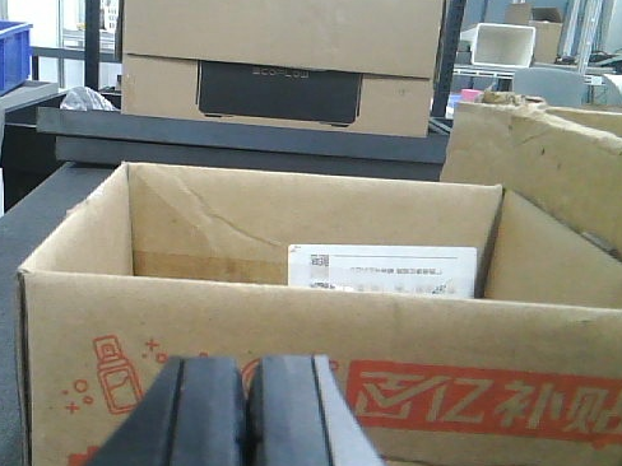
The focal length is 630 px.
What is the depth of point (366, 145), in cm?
96.1
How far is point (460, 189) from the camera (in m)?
0.35
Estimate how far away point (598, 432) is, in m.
0.21
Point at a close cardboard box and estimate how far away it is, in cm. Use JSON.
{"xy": [226, 43], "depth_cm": 93.8}
